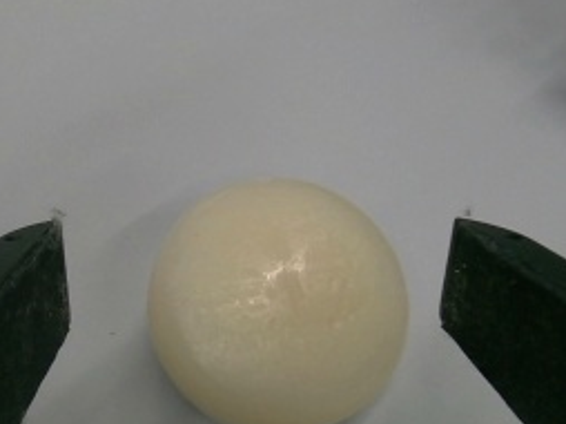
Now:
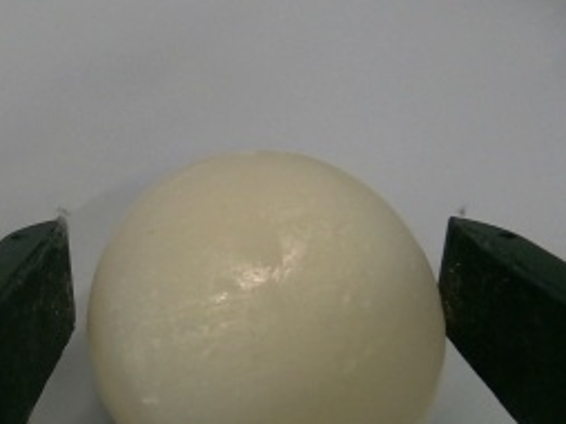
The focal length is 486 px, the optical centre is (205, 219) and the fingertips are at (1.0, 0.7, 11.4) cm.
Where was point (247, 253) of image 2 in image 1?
[265, 250]
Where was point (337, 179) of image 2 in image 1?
[331, 199]
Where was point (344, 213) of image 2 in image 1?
[336, 223]
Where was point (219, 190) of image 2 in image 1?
[243, 206]
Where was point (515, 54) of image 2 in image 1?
[484, 101]
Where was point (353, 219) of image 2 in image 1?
[343, 228]
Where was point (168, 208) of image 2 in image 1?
[206, 218]
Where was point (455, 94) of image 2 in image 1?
[433, 134]
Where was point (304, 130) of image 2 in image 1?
[306, 163]
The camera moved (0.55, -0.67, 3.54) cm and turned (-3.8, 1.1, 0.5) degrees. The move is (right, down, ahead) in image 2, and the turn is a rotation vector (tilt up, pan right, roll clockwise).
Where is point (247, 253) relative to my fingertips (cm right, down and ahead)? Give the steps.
Same point in image 1: (265, 250)
Lens distortion: small
With the camera's turn undone = (265, 250) rotated by (3.8, -1.1, -0.5) degrees = (256, 217)
Shift in y = 217 - 253 = -36 px
Pixels from centre = 217 - 219 = -2 px
Depth = (focal length · move down - pixels from centre · move ahead) / shift = (486 · (-0.67) - (-2) · 3.54) / (-36) = (-325.62 - (-7.08)) / (-36) = -318.54 / (-36) = 8.8 cm
Right of the camera = (x - centre x) · depth / focal length = (247 - 205) · 8.8 / 486 = 0.8 cm
Down from the camera = (y - centre y) · depth / focal length = (253 - 219) · 8.8 / 486 = 0.6 cm
Offset = (right, down, depth) - fingertips = (0.8, 0.6, 8.8) - (1.0, 0.7, 11.4) = (-0.2, -0.1, -2.6) cm
Would closing now pinch that exact spot? yes
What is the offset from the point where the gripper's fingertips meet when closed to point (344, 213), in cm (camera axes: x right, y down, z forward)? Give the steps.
Same point in image 1: (336, 223)
Lens distortion: small
With the camera's turn undone = (336, 223) rotated by (3.8, -1.1, -0.5) degrees = (326, 190)
Shift in y = 190 - 213 = -23 px
Pixels from centre = 190 - 219 = -29 px
Depth = (focal length · move down - pixels from centre · move ahead) / shift = (486 · (-0.67) - (-29) · 3.54) / (-23) = (-325.62 - (-102.66)) / (-23) = -222.96 / (-23) = 9.7 cm
Right of the camera = (x - centre x) · depth / focal length = (344 - 205) · 9.7 / 486 = 2.8 cm
Down from the camera = (y - centre y) · depth / focal length = (213 - 219) · 9.7 / 486 = -0.1 cm
Offset = (right, down, depth) - fingertips = (2.8, -0.1, 9.7) - (1.0, 0.7, 11.4) = (1.8, -0.8, -1.7) cm
Would closing now pinch that exact spot? maybe
